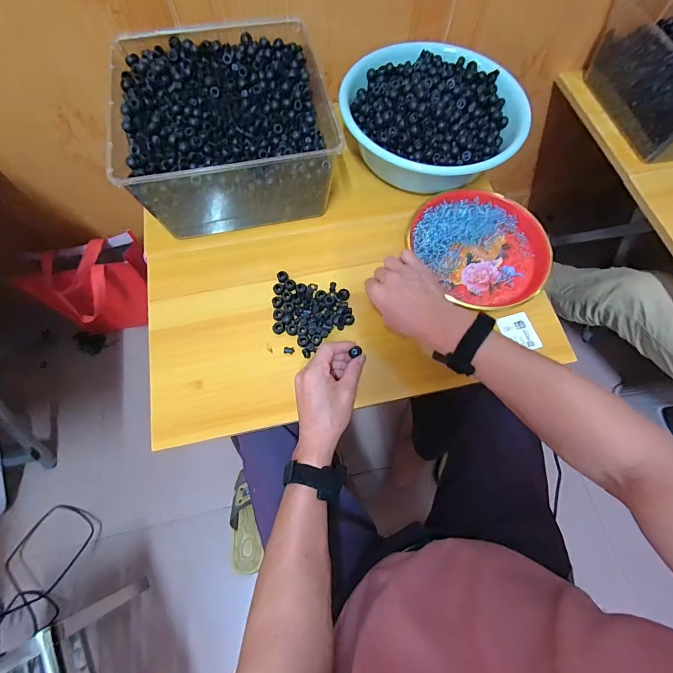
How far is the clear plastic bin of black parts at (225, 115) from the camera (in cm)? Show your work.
Edge pixels: (109, 134), (342, 134)
Real size ~ 36.7 cm
Size in the image = 342 - 109 = 233 px
Focal length ~ 360 px
Depth = focal length * real size / size in the image = 360 * 36.7 / 233 = 56.7 cm
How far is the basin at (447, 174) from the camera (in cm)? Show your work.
Edge pixels: (340, 114), (532, 114)
Real size ~ 32.7 cm
Size in the image = 532 - 340 = 192 px
Depth = focal length * real size / size in the image = 360 * 32.7 / 192 = 61.3 cm
